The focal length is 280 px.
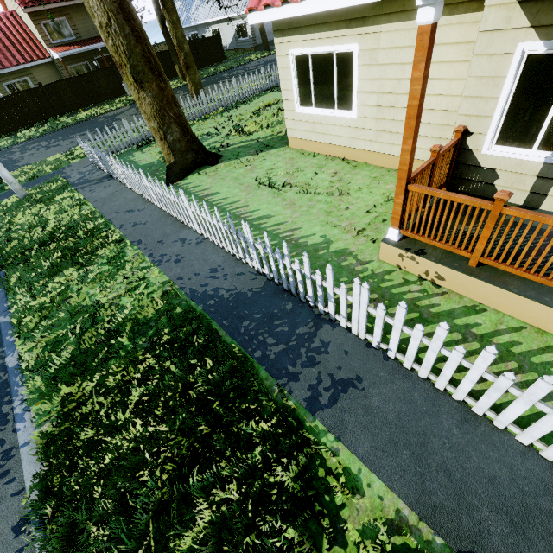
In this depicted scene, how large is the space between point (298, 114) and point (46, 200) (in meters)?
9.16

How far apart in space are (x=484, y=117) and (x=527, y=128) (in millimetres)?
582

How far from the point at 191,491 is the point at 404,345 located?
9.87 ft

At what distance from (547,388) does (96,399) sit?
5119 millimetres

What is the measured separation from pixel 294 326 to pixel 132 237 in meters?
5.00

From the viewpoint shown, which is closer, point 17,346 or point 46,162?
point 17,346

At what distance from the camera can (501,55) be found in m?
3.70

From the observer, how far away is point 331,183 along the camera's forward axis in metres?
6.80

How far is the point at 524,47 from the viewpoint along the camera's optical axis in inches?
138

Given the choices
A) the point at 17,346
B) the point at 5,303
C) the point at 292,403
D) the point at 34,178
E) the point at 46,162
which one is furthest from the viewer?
the point at 46,162

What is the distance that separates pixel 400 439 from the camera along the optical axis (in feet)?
9.66

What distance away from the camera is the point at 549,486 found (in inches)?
98.5

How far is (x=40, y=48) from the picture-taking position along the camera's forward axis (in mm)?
23781

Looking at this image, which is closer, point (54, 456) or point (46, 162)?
point (54, 456)

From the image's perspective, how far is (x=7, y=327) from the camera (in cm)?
553

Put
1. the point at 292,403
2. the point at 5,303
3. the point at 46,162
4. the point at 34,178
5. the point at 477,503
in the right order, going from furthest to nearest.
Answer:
the point at 46,162, the point at 34,178, the point at 5,303, the point at 292,403, the point at 477,503

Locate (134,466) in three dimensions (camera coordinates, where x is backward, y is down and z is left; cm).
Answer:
(-322, 221, 166)

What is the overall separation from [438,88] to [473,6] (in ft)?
3.64

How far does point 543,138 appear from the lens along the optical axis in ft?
12.8

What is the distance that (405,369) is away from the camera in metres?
3.45

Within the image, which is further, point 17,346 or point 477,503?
point 17,346

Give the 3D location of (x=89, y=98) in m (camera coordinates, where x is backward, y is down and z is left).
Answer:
(-22.81, -14.72, 15.43)

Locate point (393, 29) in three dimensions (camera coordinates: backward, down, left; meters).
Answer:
(-5.11, -4.56, -2.16)
